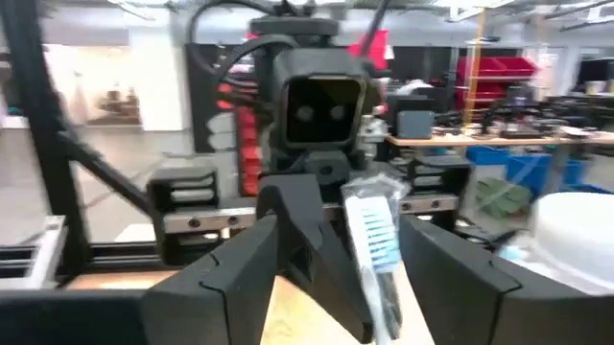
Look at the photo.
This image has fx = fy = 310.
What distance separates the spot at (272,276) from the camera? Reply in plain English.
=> Maybe 10 cm.
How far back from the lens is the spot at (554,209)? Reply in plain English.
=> It's 23 cm away.
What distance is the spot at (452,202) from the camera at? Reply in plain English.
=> Its depth is about 19 cm.
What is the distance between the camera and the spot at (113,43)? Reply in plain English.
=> That's 442 cm.
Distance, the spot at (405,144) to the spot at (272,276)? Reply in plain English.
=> ~205 cm
